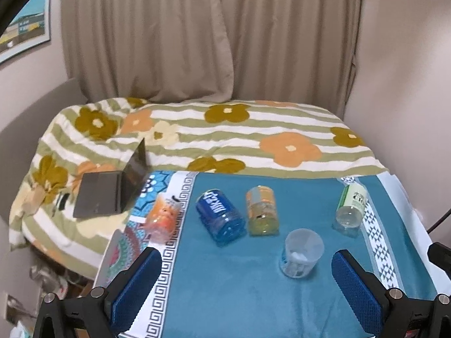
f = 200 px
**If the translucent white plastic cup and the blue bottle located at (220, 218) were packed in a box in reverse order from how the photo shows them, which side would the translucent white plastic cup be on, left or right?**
left

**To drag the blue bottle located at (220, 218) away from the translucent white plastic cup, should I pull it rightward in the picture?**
no

